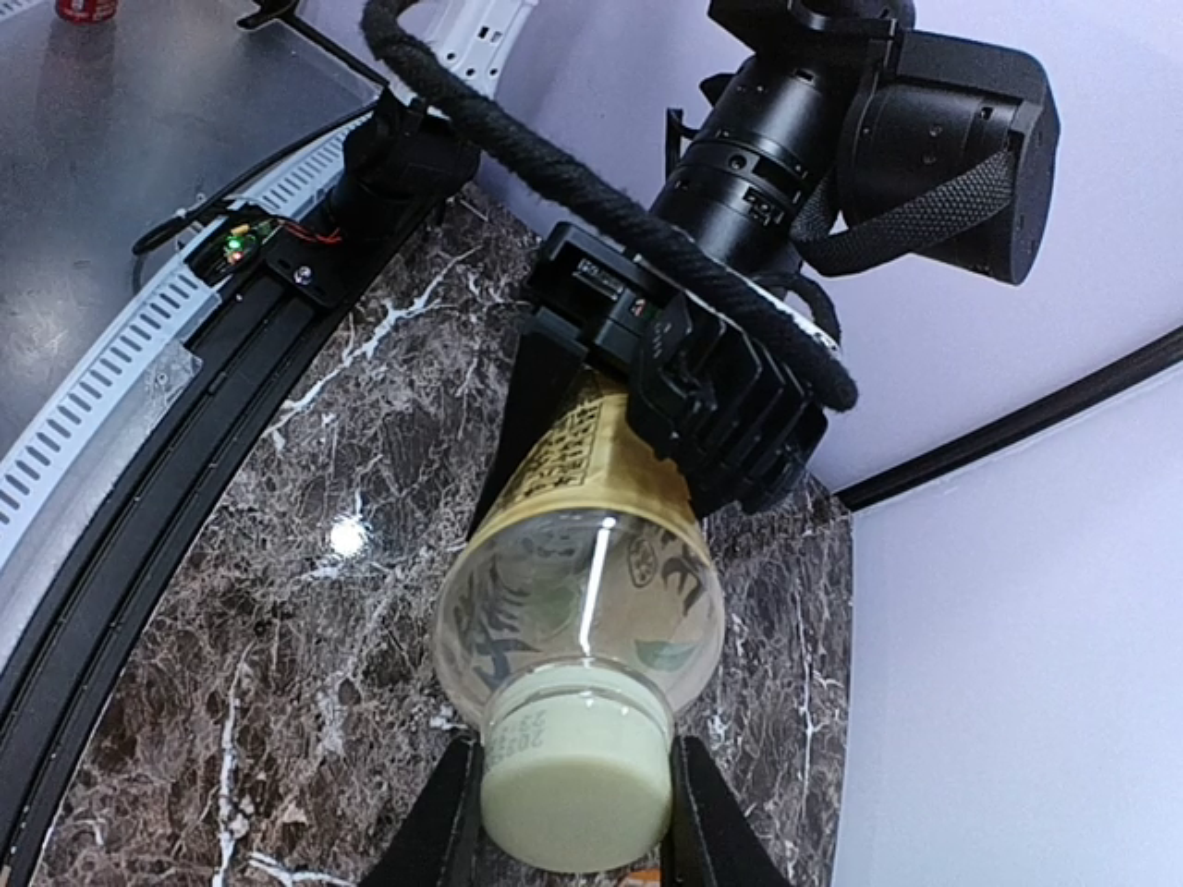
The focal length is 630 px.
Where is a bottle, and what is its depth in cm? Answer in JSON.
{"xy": [581, 614], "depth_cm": 10.8}
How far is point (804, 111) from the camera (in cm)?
18.0
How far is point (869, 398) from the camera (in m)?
0.78
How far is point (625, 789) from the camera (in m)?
0.08
